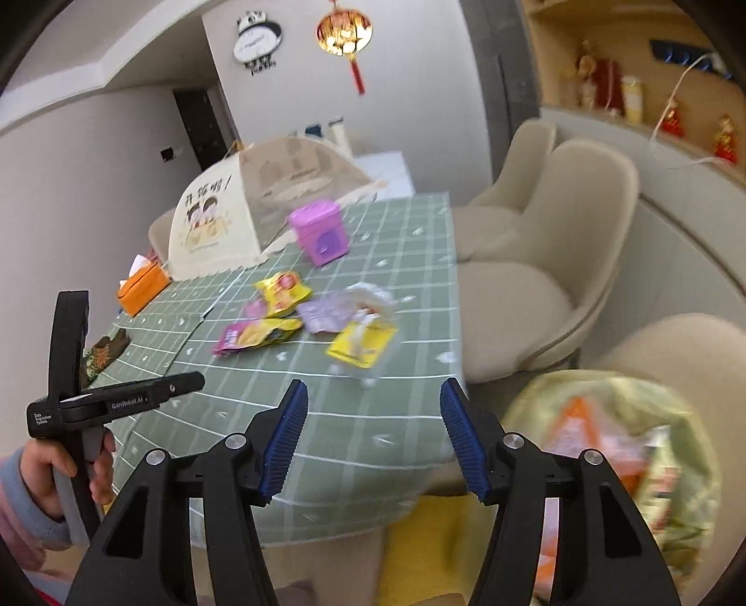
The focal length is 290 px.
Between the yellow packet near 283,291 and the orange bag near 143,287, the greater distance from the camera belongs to the orange bag.
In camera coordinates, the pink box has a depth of 43.4 cm.
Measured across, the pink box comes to 7.9 cm.
